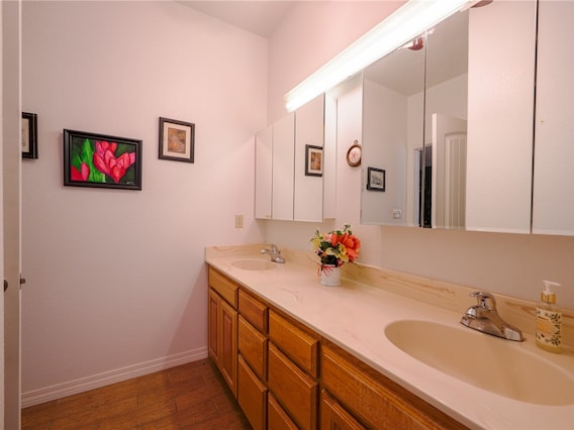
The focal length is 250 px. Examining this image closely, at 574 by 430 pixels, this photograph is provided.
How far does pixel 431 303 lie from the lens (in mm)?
1044

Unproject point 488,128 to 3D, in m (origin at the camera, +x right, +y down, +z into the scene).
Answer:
(0.67, -0.29, 0.84)

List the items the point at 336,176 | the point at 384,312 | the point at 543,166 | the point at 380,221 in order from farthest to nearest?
the point at 336,176 > the point at 380,221 > the point at 384,312 > the point at 543,166

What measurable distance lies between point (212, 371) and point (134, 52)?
2.35 m

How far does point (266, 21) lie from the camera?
79.9 inches

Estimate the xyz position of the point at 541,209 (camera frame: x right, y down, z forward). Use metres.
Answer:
(0.74, -0.02, 0.73)

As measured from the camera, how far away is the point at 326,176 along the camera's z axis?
5.16ft

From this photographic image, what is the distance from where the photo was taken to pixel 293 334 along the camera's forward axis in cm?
95

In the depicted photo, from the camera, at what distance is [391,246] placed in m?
1.23

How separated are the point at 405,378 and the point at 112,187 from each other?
6.12 ft

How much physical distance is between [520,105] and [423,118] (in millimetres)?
321

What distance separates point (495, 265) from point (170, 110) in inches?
82.3

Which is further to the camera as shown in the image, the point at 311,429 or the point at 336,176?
the point at 336,176

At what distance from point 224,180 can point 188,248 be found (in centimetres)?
62

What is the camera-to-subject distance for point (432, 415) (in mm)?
536

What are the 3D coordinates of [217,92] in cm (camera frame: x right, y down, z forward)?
(-57, -100, 201)

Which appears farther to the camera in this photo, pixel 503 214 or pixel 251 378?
pixel 251 378

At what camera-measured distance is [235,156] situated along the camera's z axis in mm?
2108

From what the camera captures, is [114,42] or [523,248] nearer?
[523,248]

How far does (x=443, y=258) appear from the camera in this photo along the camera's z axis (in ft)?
3.38

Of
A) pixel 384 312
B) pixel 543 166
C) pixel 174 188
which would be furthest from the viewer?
pixel 174 188

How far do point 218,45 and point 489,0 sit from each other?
1.82 meters

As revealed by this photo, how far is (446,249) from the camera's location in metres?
1.02
